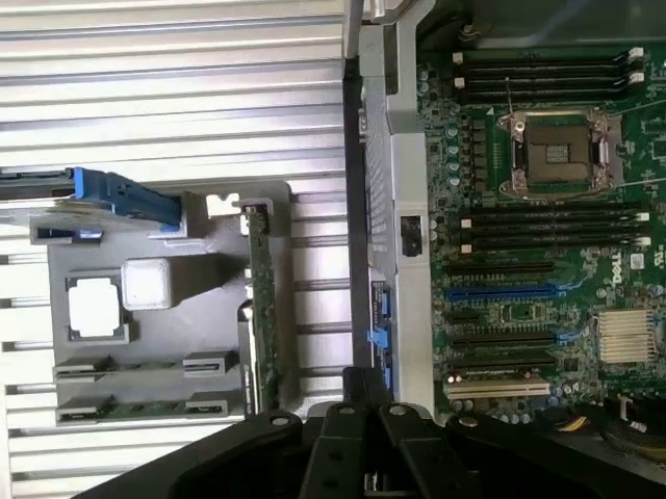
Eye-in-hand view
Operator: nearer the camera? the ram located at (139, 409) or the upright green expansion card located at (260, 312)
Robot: The upright green expansion card sits closer.
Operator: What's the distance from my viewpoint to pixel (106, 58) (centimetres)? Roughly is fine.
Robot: It's 37 cm away.
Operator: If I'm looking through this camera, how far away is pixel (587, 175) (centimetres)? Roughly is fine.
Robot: It's roughly 35 cm from the lens.
